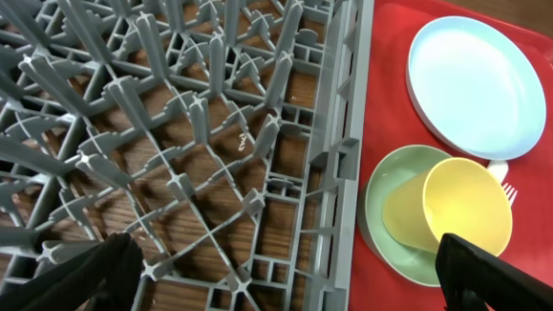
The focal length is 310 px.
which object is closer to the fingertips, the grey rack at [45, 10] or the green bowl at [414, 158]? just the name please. the green bowl
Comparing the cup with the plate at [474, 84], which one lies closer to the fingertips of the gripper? the cup
